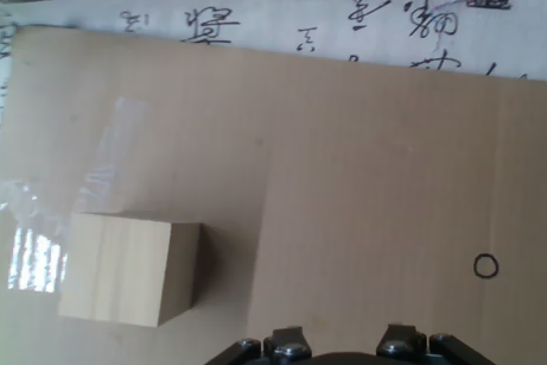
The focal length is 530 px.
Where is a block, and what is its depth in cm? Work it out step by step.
Location: (132, 255)
Endpoints: (123, 322), (135, 219)
Apparent size = sqrt((135 - 123)^2 + (322 - 219)^2) = 104 px
True size ≈ 6.0 cm
Depth = focal length * true size / apparent size = 530 * 6.0 / 104 = 30.6 cm
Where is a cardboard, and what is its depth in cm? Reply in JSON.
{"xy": [427, 168], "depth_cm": 36.8}
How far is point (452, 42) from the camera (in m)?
0.376
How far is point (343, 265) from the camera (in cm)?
36.7
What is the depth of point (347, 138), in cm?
37.3
